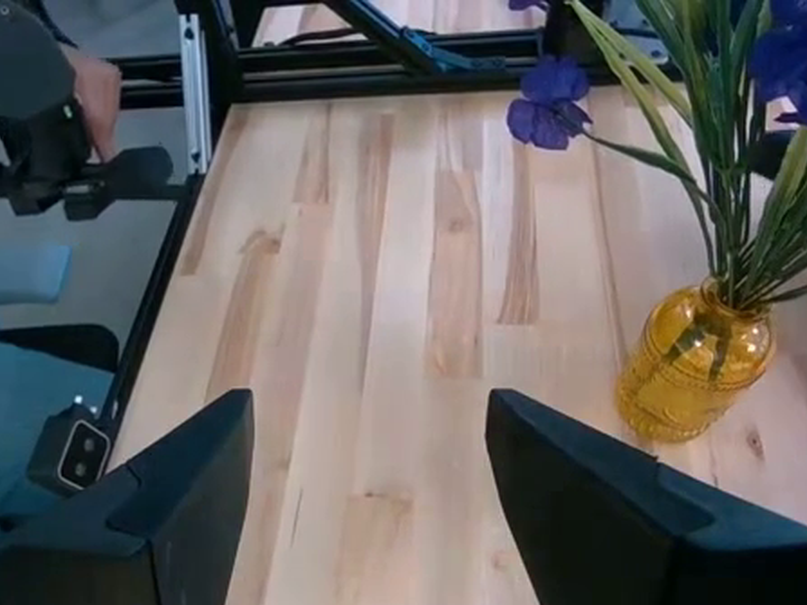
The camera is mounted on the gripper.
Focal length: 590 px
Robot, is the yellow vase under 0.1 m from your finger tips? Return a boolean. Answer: False
